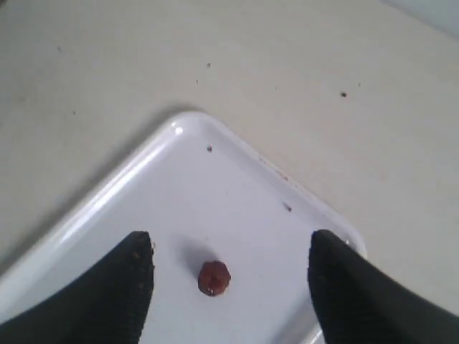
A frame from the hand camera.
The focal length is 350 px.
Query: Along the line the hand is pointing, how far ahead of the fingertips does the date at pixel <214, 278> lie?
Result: ~0.098 m.
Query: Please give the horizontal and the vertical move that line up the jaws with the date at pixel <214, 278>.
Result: Left 0.010 m, then down 0.088 m.
